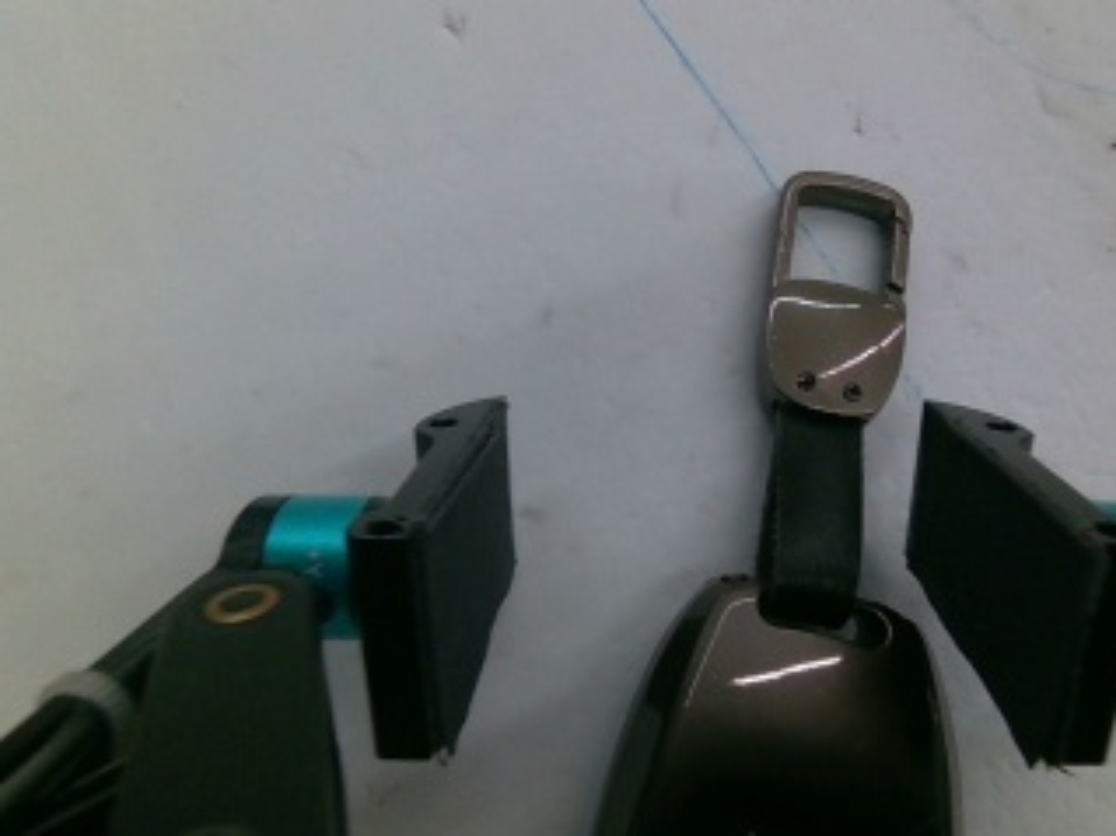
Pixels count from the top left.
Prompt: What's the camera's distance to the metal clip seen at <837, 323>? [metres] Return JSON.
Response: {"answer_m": 0.111}

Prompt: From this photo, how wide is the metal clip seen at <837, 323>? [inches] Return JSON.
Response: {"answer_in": 0.8}

